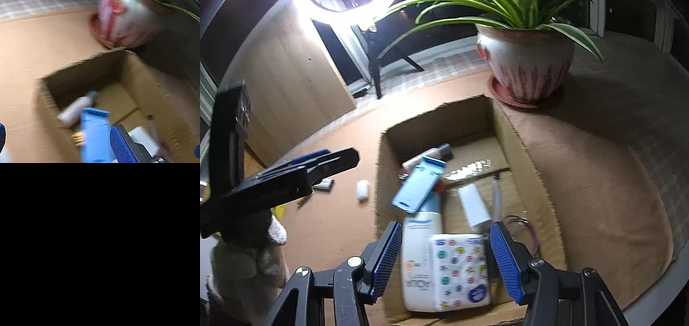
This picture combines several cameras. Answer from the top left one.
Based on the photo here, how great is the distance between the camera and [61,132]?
180 millimetres

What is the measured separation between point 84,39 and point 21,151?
254 millimetres

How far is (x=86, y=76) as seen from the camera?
0.884 ft

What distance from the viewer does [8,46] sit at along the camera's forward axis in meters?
0.27

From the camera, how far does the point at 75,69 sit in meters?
0.23

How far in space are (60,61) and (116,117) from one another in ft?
0.45

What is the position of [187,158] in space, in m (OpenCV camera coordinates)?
(0.161, 0.130, 0.257)

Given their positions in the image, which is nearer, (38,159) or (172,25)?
(38,159)

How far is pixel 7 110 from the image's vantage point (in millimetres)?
214

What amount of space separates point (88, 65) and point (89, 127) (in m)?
0.09

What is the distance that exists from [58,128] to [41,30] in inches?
8.63

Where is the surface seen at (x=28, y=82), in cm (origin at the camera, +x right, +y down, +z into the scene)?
(-11.0, 0.2, 25.1)

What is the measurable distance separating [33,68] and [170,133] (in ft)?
0.84

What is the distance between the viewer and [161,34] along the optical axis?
0.54 meters

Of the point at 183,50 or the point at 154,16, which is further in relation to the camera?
the point at 183,50

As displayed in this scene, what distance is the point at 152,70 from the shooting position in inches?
15.67

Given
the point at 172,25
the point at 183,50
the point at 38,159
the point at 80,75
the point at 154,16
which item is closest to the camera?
the point at 38,159

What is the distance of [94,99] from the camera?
0.26 metres

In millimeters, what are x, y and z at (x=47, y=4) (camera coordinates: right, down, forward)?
(-122, -192, 391)

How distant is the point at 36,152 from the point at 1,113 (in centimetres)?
7.2

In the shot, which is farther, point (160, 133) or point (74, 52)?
point (74, 52)

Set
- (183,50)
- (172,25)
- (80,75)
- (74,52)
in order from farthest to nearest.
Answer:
(172,25) > (183,50) > (74,52) > (80,75)

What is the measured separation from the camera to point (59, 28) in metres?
0.35
